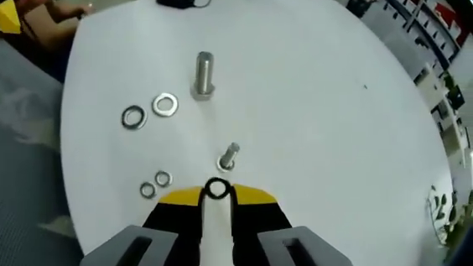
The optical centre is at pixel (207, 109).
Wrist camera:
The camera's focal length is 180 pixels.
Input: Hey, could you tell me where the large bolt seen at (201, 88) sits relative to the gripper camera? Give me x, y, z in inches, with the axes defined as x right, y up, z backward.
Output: -0.5, 1.0, -8.9
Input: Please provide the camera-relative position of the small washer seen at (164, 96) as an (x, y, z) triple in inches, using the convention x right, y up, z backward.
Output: -2.5, 0.7, -9.4
